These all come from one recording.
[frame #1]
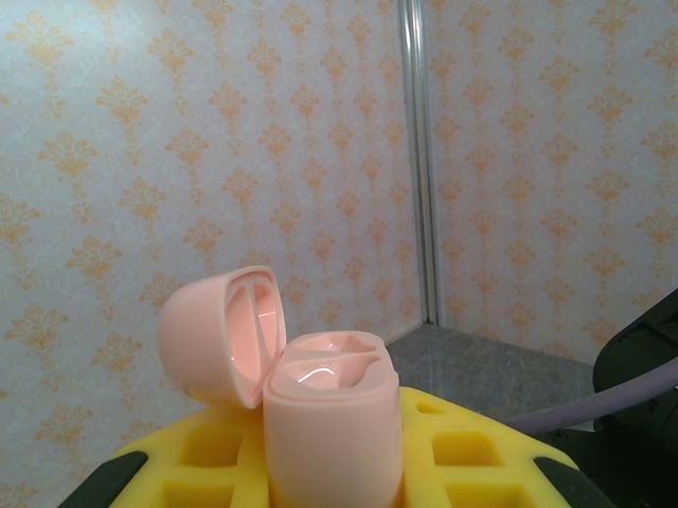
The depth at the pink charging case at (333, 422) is 0.055 metres.
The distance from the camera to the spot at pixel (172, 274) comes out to 0.566 metres.
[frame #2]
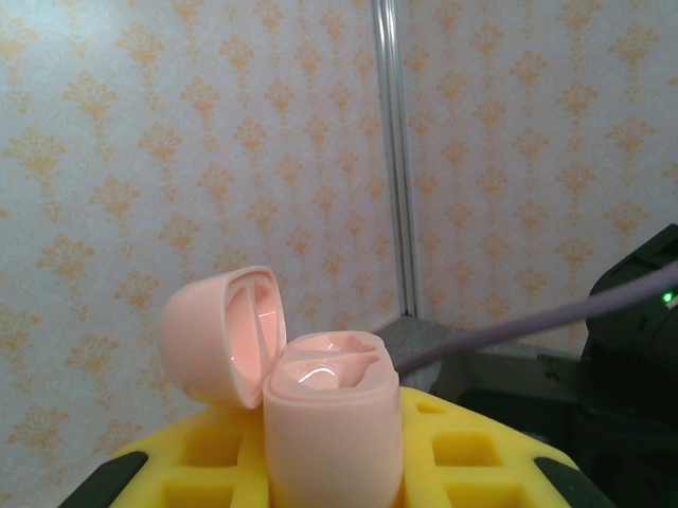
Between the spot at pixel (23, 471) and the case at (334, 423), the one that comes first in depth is the case at (334, 423).
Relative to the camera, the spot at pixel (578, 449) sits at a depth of 0.175 metres.
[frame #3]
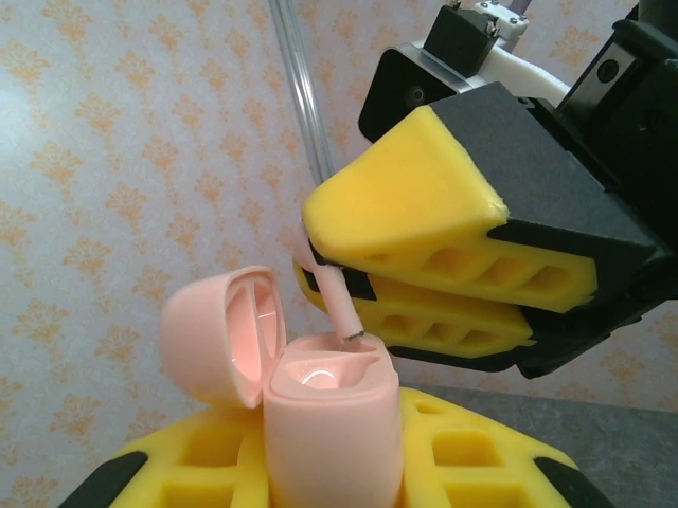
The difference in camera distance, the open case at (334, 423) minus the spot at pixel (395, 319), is -0.055 metres.
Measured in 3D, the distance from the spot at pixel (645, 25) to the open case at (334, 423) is 0.130 metres.
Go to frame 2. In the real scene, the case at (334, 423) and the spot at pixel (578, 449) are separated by 0.170 metres, point to point.
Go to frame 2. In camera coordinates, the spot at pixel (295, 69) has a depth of 0.701 metres.
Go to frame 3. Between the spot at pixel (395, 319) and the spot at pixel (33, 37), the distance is 0.633 metres.
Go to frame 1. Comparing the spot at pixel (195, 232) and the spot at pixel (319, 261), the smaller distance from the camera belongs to the spot at pixel (195, 232).
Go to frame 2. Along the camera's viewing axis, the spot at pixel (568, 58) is 0.635 metres out.
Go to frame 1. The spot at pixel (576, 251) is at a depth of 0.704 metres.
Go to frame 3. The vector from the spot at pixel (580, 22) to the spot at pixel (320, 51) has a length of 0.457 metres.
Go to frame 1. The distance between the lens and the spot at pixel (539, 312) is 0.776 metres.
